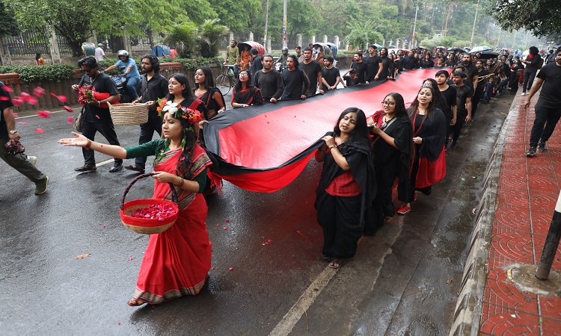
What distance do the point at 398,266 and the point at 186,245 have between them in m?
2.16

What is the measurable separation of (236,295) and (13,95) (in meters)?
9.53

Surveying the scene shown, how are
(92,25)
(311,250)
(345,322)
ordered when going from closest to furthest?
1. (345,322)
2. (311,250)
3. (92,25)

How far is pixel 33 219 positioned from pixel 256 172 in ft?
9.29

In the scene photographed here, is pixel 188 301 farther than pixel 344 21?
No

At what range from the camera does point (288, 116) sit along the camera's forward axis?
5.64m

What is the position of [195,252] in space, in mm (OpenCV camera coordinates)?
(-709, 703, 3080)

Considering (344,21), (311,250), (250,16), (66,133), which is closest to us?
(311,250)

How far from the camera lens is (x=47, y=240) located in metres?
4.00

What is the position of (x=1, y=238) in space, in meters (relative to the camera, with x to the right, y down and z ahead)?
(-3.02, 0.77, 4.00)

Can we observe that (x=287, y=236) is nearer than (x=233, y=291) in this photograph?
No

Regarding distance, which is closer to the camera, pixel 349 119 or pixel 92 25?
pixel 349 119

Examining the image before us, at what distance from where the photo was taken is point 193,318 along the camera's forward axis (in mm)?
2943

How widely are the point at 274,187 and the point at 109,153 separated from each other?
1888 mm

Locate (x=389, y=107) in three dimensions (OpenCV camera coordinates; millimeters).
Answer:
(1221, -684, 4137)

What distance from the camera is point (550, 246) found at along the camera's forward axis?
2863mm

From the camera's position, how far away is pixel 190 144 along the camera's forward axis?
113 inches

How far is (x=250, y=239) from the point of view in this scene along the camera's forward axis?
4.17 meters

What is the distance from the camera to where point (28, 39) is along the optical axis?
17.0 metres

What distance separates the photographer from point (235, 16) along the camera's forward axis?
28.4 metres

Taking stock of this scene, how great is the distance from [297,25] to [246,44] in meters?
22.0

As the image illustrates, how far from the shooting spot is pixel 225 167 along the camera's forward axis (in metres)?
3.84

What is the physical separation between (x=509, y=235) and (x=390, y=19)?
176ft
